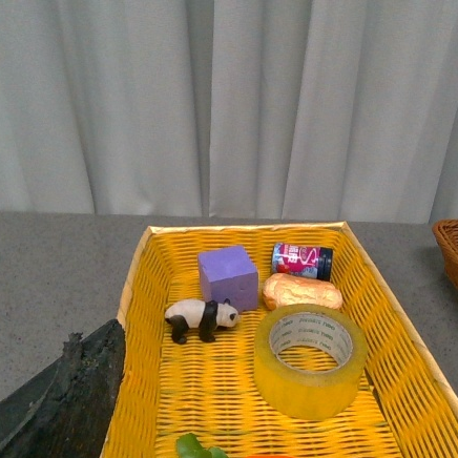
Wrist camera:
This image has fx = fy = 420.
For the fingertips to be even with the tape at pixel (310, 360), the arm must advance 26 cm.
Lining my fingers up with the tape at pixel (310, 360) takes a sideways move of 5 cm to the right.
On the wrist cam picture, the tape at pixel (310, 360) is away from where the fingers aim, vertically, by 25 cm down.
